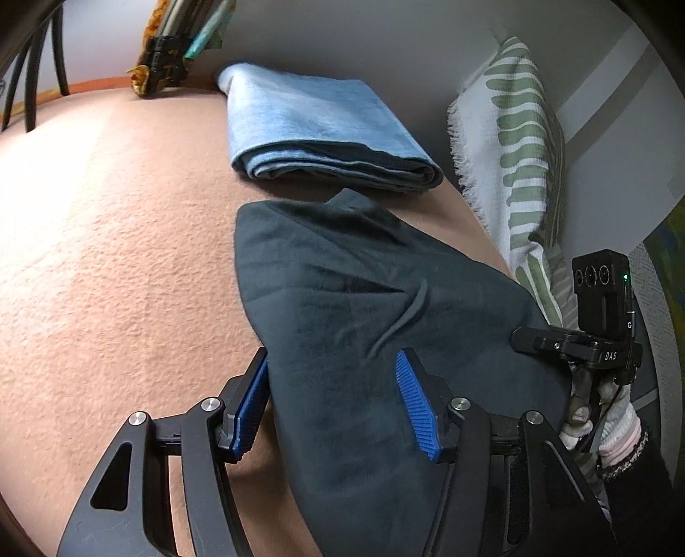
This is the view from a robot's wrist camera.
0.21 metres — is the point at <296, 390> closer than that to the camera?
Yes.

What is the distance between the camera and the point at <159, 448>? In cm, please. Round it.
About 6 centimetres.

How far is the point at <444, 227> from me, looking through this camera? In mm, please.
About 293 millimetres.

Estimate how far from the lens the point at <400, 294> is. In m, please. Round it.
About 0.15 metres.

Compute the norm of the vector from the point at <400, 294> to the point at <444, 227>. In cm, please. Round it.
About 18 centimetres.

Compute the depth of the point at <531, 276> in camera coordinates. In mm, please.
About 382 millimetres.

